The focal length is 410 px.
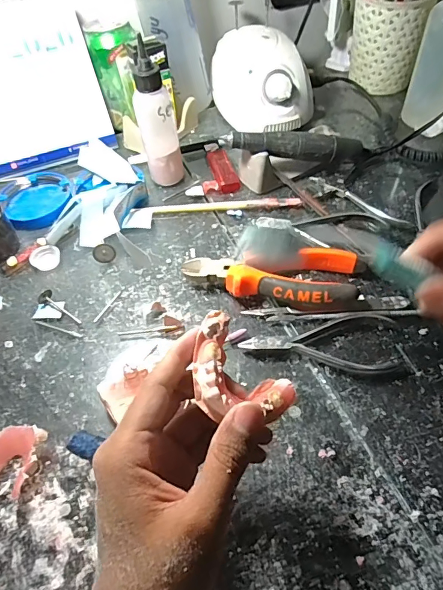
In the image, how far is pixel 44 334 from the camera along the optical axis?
35.6cm

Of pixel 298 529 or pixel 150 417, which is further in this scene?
pixel 298 529

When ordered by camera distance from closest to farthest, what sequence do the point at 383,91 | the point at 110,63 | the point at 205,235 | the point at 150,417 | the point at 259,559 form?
the point at 150,417
the point at 259,559
the point at 205,235
the point at 110,63
the point at 383,91

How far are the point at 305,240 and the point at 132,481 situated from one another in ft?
0.903

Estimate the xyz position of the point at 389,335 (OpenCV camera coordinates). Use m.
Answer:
(0.136, 0.033, 0.331)

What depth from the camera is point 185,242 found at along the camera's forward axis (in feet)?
1.355

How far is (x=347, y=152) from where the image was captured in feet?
1.439

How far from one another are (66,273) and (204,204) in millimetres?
157

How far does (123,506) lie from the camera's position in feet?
0.595

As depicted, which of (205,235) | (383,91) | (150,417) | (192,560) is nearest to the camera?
(192,560)

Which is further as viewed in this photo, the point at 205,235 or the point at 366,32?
the point at 366,32

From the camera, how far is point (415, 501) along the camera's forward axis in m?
0.255

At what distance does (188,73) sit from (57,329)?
13.91 inches

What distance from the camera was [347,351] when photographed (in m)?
0.327

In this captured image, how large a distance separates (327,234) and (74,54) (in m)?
0.334

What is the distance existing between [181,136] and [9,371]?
1.122 feet

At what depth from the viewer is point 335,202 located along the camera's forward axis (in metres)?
0.433

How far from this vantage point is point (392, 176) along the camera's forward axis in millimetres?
456

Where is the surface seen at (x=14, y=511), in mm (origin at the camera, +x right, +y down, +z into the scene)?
(-135, 142, 270)

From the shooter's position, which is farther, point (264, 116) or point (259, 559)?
point (264, 116)

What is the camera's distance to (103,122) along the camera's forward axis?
495 millimetres

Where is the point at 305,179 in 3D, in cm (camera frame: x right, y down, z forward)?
(9.3, -12.7, 45.9)

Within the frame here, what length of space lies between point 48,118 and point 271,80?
25.5cm
